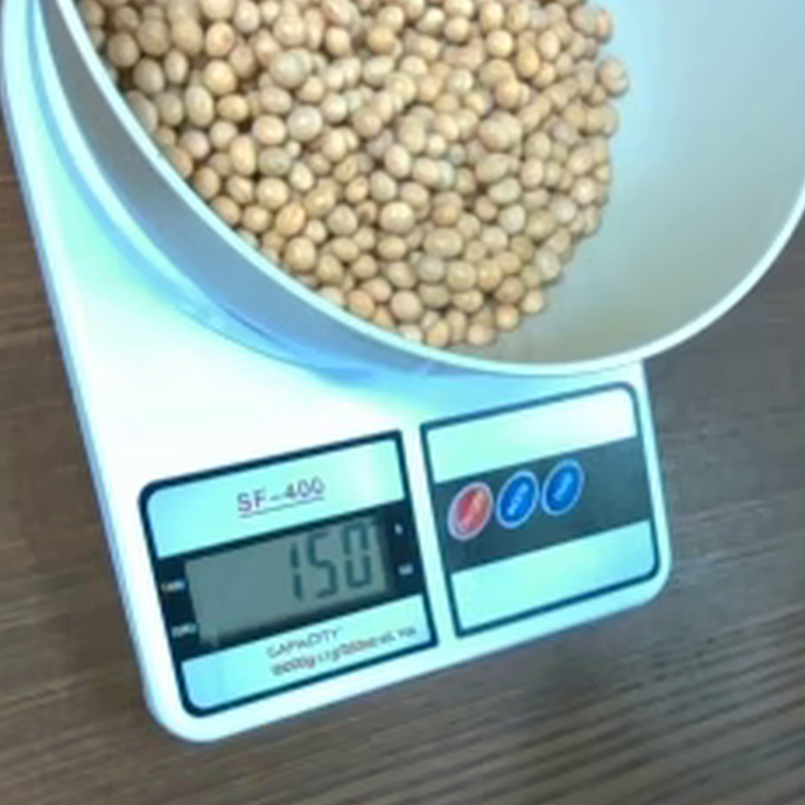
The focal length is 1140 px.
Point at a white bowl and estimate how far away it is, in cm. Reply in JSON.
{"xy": [726, 5], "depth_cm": 25.6}
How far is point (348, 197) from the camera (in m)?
0.240
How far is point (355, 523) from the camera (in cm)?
27.7
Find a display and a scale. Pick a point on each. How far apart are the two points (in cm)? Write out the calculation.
Display: pixel (281, 582), depth ≈ 27.0 cm
Scale: pixel (383, 519), depth ≈ 28.0 cm
Difference across the image ≈ 2.9 cm
Depth difference = 28.0 - 27.0 = 1.0 cm
Distance = √(difference across the image² + depth difference²) = √(2.9² + 1.0²) = 3.1 cm
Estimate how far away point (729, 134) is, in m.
0.251
